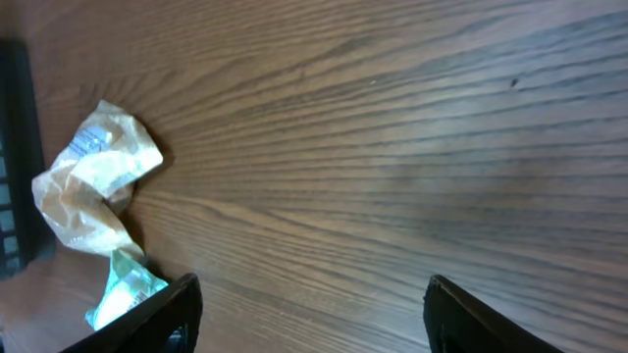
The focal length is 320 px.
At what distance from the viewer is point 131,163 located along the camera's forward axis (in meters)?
0.289

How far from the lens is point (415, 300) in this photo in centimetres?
19.9

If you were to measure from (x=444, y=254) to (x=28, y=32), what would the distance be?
594 mm

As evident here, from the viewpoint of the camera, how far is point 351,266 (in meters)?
0.220

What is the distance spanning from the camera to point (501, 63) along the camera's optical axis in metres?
0.160

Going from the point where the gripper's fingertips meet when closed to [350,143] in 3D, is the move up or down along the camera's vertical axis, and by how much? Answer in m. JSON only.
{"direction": "up", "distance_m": 0.055}

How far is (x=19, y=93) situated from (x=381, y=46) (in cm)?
51.6

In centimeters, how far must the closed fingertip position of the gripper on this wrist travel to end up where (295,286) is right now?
16.2

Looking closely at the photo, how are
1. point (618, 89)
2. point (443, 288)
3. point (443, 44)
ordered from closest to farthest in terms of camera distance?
point (443, 288) < point (618, 89) < point (443, 44)

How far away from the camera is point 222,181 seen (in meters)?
0.277

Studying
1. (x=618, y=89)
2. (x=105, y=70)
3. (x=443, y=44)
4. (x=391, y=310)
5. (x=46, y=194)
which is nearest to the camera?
(x=618, y=89)

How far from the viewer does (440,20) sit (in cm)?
17.2

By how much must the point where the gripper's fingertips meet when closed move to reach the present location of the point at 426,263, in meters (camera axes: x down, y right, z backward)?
(0.019, 0.070, -0.098)

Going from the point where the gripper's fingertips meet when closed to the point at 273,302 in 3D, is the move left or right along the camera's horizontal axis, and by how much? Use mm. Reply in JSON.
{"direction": "left", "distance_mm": 31}

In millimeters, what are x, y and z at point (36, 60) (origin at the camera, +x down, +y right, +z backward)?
(-161, -384, -441)

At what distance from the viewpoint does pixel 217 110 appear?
0.882 ft

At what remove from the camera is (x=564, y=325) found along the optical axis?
160 mm

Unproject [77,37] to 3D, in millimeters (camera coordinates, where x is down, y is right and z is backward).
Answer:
(-164, -280, -376)

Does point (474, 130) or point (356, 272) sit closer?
point (474, 130)

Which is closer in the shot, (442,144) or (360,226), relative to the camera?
(442,144)

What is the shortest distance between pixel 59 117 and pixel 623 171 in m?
0.562

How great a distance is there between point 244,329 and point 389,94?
23.5 centimetres

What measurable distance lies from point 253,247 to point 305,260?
5.1 centimetres

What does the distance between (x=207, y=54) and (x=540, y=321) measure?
0.958 ft

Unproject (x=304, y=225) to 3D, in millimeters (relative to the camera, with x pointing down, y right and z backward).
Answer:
(37, -5, -236)

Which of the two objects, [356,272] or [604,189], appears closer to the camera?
[604,189]

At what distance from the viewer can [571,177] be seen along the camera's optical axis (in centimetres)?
15.1
